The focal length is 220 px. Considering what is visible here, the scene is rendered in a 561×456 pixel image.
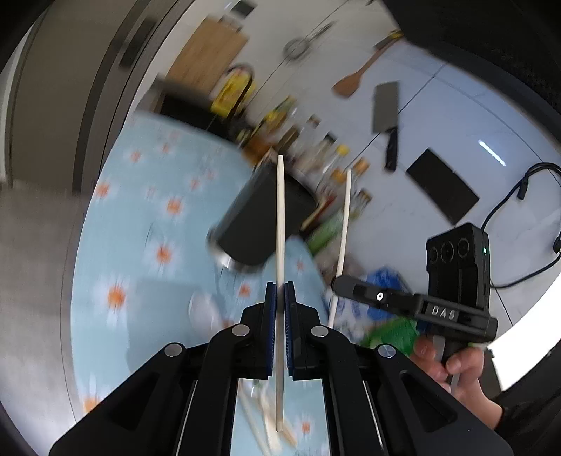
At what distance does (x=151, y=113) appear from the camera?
20.08 inches

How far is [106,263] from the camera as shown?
200 millimetres

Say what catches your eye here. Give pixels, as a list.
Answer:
- white tiled wall [456, 105]

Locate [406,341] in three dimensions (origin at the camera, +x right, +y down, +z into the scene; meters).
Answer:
(0.248, 0.212, 0.341)

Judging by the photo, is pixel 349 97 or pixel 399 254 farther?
pixel 349 97

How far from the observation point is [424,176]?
402mm

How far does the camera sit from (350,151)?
0.563m

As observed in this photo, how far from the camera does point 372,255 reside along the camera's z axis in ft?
1.578

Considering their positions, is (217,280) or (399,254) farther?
(399,254)

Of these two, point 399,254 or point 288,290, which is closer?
point 288,290

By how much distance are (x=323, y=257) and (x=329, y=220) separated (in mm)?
92

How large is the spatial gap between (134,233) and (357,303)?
411 millimetres

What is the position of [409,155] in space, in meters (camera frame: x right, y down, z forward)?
(0.309, -0.193, 0.436)

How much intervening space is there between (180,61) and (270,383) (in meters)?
1.197

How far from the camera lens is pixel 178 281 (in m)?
0.262

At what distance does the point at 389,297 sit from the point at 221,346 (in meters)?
0.147

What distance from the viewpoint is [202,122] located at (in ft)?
3.105

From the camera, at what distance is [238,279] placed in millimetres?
339
